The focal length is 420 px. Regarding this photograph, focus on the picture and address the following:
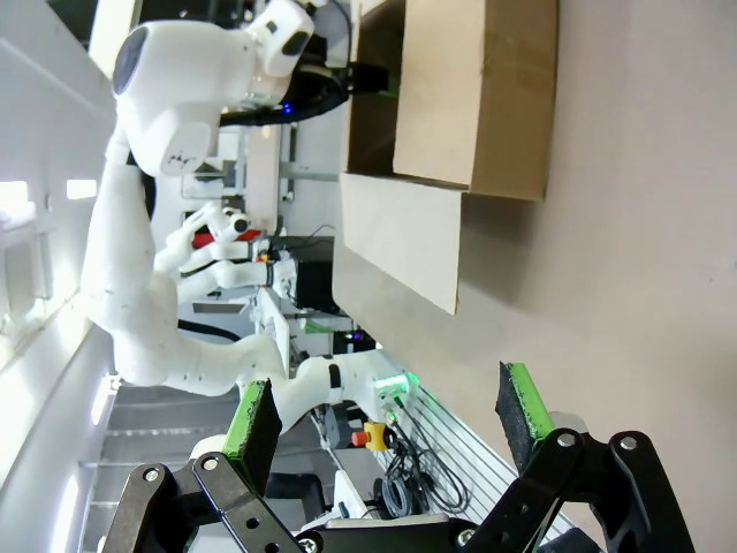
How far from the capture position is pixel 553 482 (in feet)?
0.275

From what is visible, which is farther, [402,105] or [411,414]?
[411,414]

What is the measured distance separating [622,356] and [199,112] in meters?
0.453

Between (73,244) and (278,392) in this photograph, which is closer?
(278,392)

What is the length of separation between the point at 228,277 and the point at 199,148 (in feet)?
5.091

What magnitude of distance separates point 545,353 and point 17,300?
298.3cm

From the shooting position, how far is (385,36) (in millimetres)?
513

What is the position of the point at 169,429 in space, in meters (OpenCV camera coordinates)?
(-1.988, 1.418, 3.688)

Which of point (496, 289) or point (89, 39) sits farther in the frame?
point (89, 39)

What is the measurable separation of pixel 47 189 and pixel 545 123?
348.7 cm

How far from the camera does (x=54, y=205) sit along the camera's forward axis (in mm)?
2683

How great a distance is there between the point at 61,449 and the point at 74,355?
3.094 feet

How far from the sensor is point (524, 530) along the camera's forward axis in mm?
71

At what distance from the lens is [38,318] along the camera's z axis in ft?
7.770

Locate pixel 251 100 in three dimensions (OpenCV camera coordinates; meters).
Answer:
(-0.123, -0.195, 0.397)

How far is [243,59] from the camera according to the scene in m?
0.352

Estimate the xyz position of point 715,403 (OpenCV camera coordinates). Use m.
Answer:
(0.262, 0.088, 0.228)

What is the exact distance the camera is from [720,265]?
0.752ft

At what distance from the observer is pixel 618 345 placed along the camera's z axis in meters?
0.324

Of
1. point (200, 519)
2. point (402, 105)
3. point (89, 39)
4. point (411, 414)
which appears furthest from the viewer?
point (89, 39)

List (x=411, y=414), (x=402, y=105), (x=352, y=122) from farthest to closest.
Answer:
(x=411, y=414) → (x=352, y=122) → (x=402, y=105)

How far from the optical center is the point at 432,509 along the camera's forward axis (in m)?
0.871
